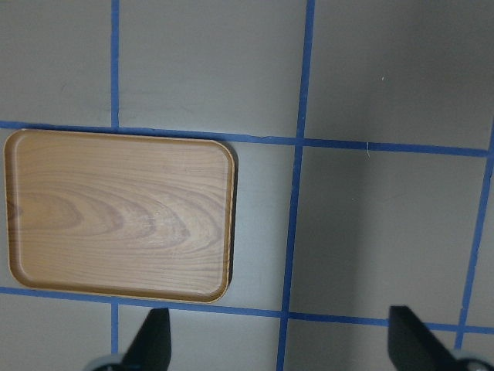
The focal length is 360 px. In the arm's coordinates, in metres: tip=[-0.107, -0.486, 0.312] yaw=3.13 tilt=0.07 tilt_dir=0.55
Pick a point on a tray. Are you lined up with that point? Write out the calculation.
Tray: at (113, 214)
Spot straight below the gripper: (273, 195)
Offset right in the picture: about -0.218 m
Offset up in the picture: about -0.026 m
Picture right, in the arm's axes = (cos(yaw), sin(yaw)) = (cos(3.13), sin(3.13)) = (-1.000, 0.012)
Picture up, in the arm's axes = (-sin(yaw), cos(yaw)) = (-0.012, -1.000)
Move = offset right * picture right + offset up * picture up = -0.218 * (-1.000, 0.012) + (-0.026) * (-0.012, -1.000) = (0.218, 0.023) m
New position = tip + move = (-0.107, -0.486) + (0.218, 0.023) = (0.111, -0.463) m
Distance to move = sqrt(0.218^2 + 0.023^2) = 0.219 m
Lined up (within 0.02 m)? 0.219 >= 0.02, so no
